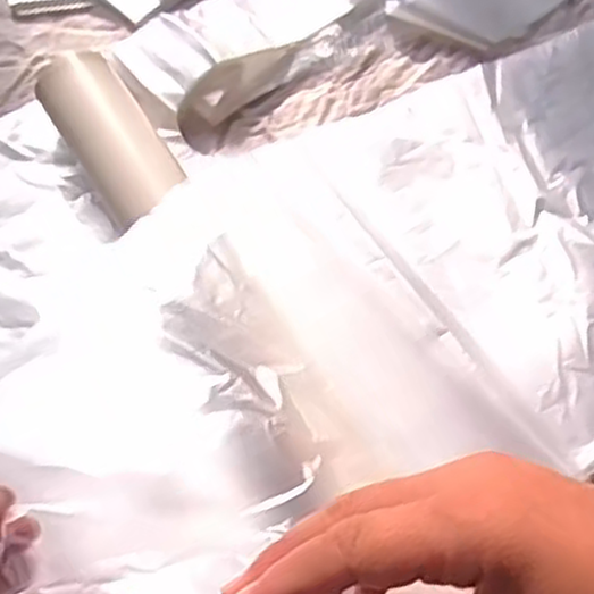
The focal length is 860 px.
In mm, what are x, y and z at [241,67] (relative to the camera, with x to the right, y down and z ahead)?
(-28, -119, 452)

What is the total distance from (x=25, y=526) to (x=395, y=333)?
0.17m

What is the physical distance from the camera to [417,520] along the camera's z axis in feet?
0.74

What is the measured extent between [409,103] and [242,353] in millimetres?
189

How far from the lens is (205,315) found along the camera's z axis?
13.41 inches

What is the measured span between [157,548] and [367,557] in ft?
0.51

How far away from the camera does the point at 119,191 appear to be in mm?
402

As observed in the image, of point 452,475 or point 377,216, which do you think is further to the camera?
point 377,216

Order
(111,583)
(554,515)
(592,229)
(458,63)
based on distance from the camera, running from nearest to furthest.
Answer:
(554,515) → (111,583) → (592,229) → (458,63)

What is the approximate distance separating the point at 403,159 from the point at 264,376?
0.16 meters

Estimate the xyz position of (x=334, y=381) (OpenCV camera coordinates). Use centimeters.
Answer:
(1.7, 3.7, 37.4)

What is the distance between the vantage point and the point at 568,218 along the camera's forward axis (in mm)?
419

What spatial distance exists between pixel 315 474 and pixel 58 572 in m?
0.12

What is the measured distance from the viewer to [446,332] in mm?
390

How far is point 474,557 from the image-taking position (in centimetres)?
21.6

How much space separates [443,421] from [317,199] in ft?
0.41

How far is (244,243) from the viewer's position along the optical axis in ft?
1.29

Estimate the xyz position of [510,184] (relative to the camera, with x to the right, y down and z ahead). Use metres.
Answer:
(0.109, -0.057, 0.429)

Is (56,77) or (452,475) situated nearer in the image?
(452,475)

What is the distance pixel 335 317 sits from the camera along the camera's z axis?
391 mm

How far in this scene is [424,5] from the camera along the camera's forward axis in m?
0.47

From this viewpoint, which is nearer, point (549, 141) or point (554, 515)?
point (554, 515)

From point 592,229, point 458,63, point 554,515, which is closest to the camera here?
point 554,515
